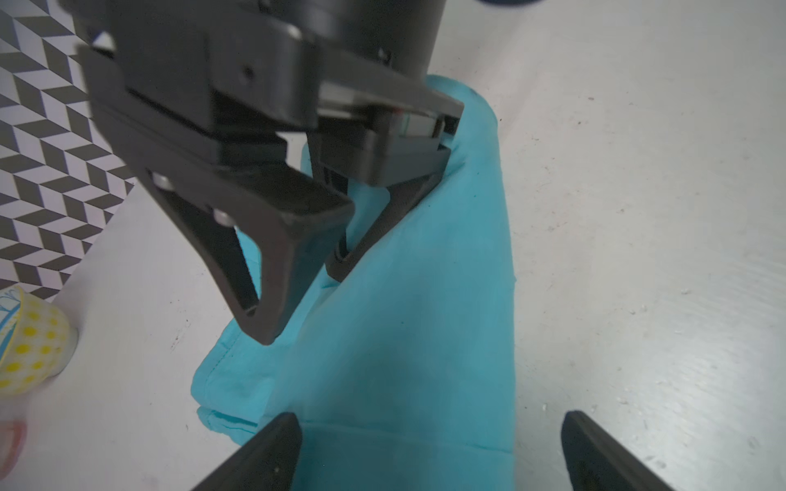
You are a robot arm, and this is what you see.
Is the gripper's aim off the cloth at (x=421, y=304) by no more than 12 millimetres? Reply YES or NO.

NO

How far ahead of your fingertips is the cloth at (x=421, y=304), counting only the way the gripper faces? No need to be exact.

0.03 metres

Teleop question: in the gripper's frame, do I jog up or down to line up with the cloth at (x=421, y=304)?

up

